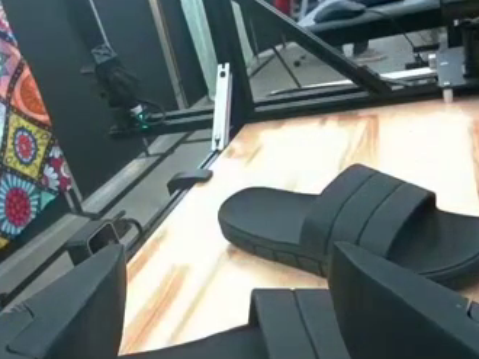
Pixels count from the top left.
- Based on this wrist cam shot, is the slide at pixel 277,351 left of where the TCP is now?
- nope
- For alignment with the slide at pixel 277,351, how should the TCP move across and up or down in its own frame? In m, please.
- 0.036 m right; 0.110 m down
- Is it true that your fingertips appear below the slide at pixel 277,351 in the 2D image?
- nope
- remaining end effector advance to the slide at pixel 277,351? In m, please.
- 0.097 m
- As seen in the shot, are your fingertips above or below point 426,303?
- above
